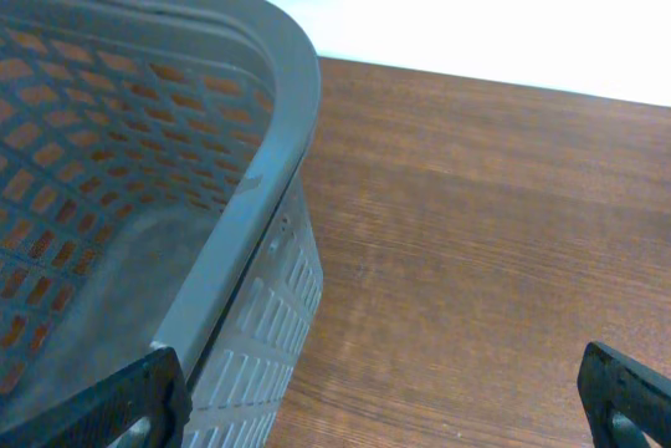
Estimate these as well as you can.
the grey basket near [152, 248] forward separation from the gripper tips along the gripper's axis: 31 cm
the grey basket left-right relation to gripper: left
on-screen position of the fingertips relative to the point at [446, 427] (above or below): above
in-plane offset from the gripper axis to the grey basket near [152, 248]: left 25 cm, down 14 cm
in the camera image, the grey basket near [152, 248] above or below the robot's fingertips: above
